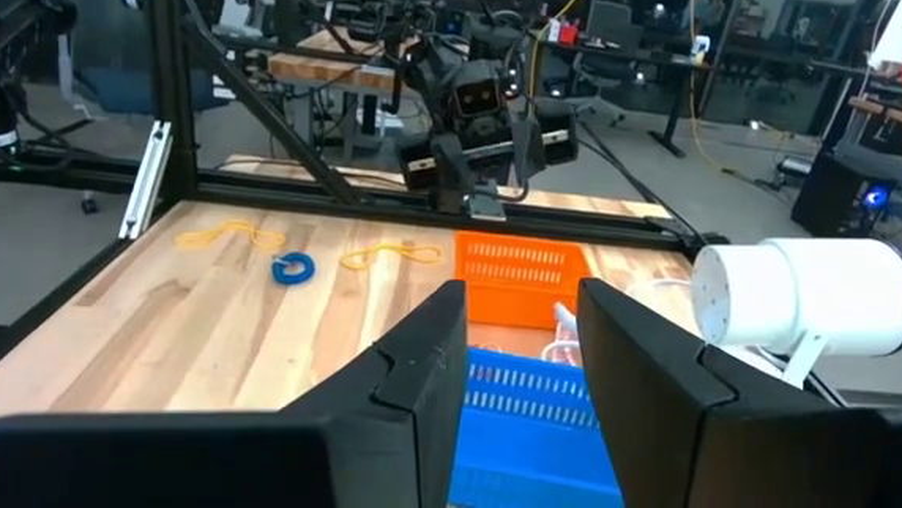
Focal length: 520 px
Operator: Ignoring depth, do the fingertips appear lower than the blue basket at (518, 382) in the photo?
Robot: No.
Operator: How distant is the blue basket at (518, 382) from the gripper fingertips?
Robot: 336 mm, roughly.
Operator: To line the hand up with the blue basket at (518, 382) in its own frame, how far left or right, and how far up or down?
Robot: Move the gripper 16 mm right and 217 mm down.
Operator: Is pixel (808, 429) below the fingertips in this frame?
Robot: Yes.
